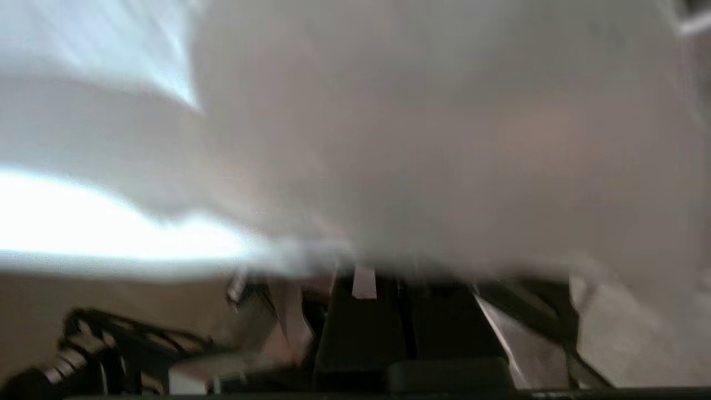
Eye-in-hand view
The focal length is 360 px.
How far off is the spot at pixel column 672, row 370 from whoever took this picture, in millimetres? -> Depth: 678 mm.
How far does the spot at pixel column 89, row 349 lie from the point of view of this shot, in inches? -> The camera is 18.2 in from the spot at pixel column 89, row 349.
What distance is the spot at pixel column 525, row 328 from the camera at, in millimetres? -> It's roughly 414 mm from the lens.
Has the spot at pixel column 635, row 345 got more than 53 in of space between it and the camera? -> No
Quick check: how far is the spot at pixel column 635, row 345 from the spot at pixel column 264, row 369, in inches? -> Looks like 27.7 in.
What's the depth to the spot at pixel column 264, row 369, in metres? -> 0.416 m.
